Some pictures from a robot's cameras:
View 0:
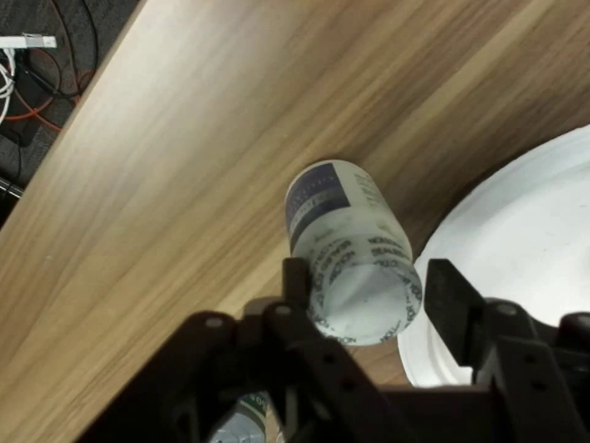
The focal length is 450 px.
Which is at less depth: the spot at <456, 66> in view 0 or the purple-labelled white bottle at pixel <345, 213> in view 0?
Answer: the purple-labelled white bottle at pixel <345, 213> in view 0
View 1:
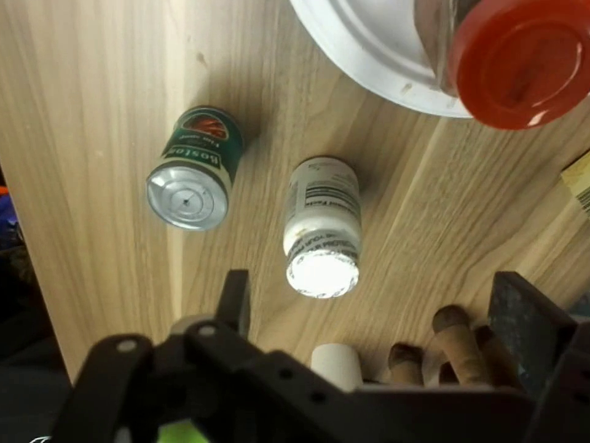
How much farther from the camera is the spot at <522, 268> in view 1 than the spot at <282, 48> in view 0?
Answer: 15.4 cm
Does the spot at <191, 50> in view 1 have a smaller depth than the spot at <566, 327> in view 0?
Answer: no
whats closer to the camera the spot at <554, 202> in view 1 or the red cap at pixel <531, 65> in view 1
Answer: the red cap at pixel <531, 65> in view 1
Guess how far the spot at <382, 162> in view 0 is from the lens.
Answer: roughly 22.0 cm
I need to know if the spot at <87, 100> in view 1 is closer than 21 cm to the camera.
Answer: no
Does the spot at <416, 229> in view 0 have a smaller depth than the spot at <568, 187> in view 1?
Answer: yes
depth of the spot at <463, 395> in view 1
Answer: roughly 9.5 cm
